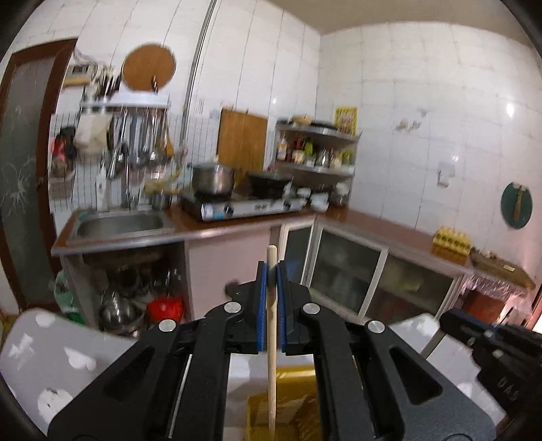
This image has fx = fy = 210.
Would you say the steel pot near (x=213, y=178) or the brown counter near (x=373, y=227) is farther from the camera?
brown counter
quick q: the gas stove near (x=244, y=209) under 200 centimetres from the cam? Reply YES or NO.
YES
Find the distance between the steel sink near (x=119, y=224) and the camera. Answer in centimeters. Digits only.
82.1
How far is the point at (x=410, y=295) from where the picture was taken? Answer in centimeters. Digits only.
100.5
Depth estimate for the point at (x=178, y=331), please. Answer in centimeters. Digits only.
6.4
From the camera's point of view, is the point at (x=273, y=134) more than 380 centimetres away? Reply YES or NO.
NO
